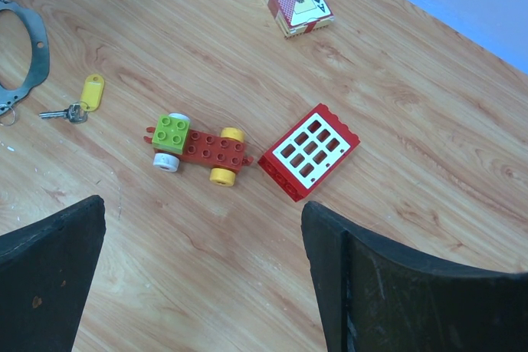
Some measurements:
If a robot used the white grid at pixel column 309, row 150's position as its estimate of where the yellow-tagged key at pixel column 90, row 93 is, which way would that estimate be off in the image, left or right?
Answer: right
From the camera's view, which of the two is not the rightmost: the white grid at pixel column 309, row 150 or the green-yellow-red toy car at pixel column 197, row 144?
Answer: the green-yellow-red toy car
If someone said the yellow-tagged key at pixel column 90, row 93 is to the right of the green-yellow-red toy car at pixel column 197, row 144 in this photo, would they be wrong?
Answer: yes
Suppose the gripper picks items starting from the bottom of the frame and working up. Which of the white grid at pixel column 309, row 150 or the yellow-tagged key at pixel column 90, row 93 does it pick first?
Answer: the white grid
